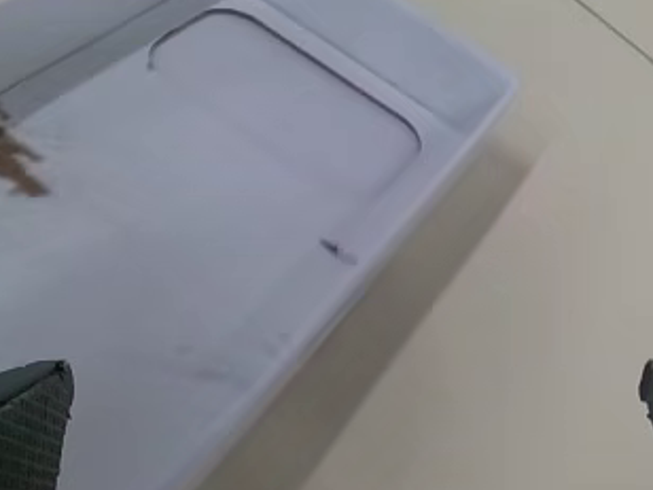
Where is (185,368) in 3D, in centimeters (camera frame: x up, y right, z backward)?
(-2.6, -3.0, -17.5)

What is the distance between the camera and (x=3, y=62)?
0.20 meters

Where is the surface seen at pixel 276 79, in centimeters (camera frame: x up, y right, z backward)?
(4.7, -1.4, -24.4)

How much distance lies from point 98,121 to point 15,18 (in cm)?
3.0

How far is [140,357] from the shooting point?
17.3 centimetres

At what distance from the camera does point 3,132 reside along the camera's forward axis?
0.639 ft

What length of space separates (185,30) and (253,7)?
25mm

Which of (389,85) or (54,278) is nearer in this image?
(54,278)

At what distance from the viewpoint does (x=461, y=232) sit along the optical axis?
23.0 cm

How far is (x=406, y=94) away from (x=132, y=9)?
81 millimetres

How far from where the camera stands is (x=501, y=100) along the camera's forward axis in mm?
233

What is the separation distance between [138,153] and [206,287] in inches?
1.60

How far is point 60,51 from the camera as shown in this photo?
0.697 ft

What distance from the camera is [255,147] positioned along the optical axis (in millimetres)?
224

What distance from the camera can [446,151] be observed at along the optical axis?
0.24 m

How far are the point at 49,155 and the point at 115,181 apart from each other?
16mm

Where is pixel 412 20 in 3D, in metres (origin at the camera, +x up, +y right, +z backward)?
(0.061, 0.023, -0.238)

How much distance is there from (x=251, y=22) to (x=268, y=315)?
4.04 inches

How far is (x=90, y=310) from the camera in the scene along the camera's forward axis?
176 mm
